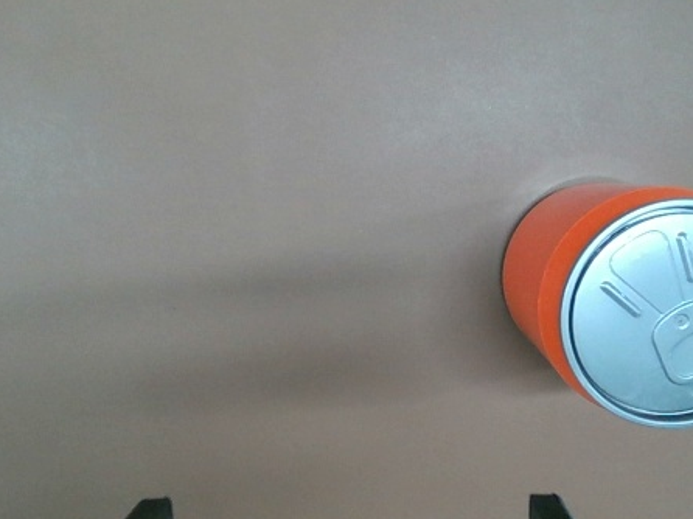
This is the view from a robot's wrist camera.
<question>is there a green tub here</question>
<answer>nope</answer>
